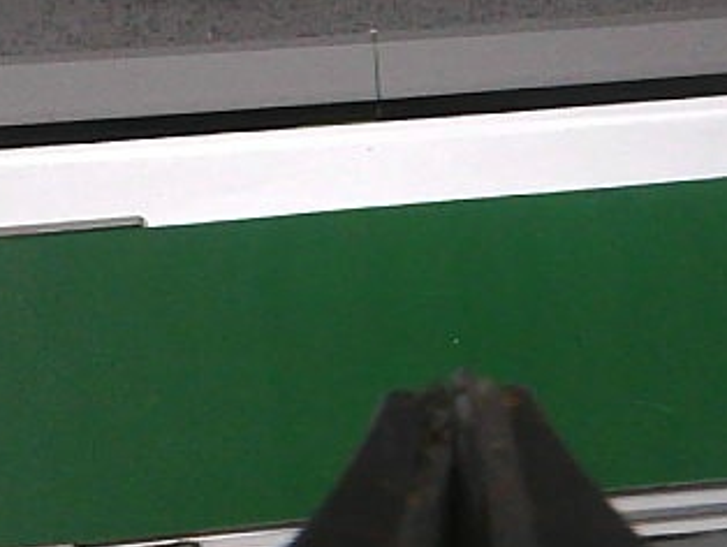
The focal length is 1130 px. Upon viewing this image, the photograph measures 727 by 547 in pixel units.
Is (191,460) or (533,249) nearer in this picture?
(191,460)

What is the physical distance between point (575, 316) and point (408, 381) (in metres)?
0.066

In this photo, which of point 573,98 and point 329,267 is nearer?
point 329,267

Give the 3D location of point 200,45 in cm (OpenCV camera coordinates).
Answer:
(-8.8, -12.3, 61.2)

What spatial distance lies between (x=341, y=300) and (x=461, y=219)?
0.216 ft

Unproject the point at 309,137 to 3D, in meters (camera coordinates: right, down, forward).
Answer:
(-0.030, -0.075, 0.631)

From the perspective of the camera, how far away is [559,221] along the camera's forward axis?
0.446m

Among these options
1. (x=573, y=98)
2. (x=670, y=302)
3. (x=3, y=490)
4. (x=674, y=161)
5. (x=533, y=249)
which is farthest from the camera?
(x=573, y=98)

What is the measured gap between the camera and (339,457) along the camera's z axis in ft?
1.190

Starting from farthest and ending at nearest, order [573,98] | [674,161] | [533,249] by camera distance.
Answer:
[573,98], [674,161], [533,249]

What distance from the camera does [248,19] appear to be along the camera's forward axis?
60.4 cm

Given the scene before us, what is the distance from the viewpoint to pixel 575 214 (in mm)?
450

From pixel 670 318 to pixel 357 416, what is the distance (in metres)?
0.116

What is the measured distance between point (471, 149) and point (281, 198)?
0.110 meters

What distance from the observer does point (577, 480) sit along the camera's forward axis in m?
0.097

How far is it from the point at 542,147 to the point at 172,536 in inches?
13.55

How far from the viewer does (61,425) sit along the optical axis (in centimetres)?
38.4

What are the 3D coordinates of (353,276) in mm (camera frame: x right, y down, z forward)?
(-4, 1, 431)

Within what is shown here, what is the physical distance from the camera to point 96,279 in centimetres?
43.9

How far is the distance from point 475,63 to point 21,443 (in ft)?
1.136

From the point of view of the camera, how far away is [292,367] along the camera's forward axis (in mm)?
396

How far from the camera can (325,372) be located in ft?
1.288

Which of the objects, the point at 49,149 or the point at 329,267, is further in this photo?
the point at 49,149
